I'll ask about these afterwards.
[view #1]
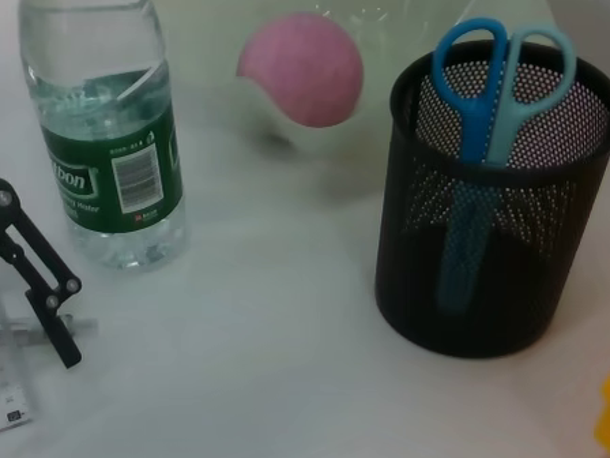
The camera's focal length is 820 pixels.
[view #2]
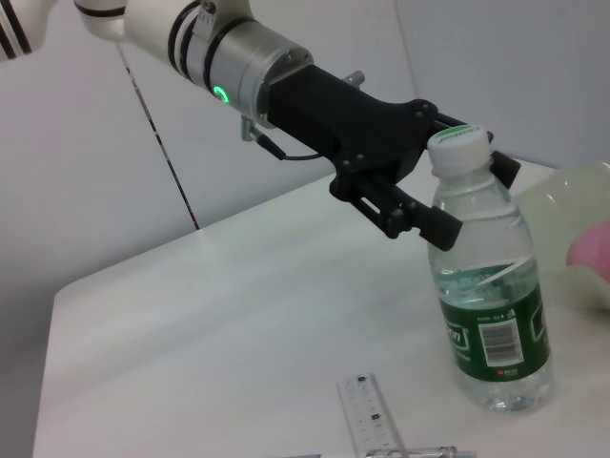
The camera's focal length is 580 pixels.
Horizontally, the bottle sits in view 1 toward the left.
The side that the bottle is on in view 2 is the right.
